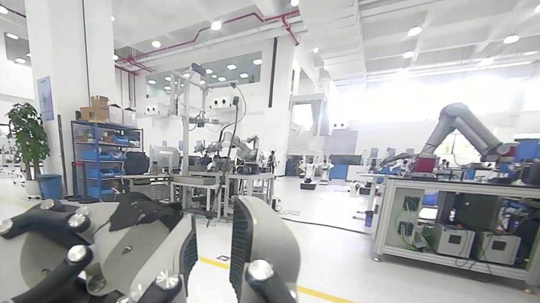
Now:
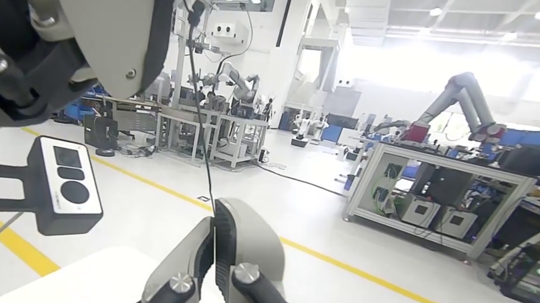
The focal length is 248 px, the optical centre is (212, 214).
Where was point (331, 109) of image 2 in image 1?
[332, 150]
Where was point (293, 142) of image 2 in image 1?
[302, 186]
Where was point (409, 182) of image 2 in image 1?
[433, 210]
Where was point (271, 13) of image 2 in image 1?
[259, 83]
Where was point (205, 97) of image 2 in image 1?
[211, 160]
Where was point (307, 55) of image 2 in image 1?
[298, 109]
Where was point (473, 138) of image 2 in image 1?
[485, 160]
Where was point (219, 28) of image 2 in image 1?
[216, 102]
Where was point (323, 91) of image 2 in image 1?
[321, 135]
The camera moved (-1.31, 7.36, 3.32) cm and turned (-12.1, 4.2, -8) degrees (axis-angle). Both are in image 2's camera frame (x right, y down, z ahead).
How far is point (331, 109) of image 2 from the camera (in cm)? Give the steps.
Same point in image 1: (332, 150)
Lens distortion: small
Corrected for the turn = (332, 150) rotated by (12.1, -4.2, 8) degrees = (330, 111)
Disparity in y = 111 - 109 = 2 px, too small to triangulate
Estimated depth ~ 622.6 cm
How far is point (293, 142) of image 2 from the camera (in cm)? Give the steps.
Same point in image 1: (302, 186)
Lens distortion: small
Corrected for the turn = (302, 186) rotated by (12.1, -4.2, 8) degrees = (292, 144)
Disparity in y = 144 - 142 = 2 px, too small to triangulate
Estimated depth ~ 640.7 cm
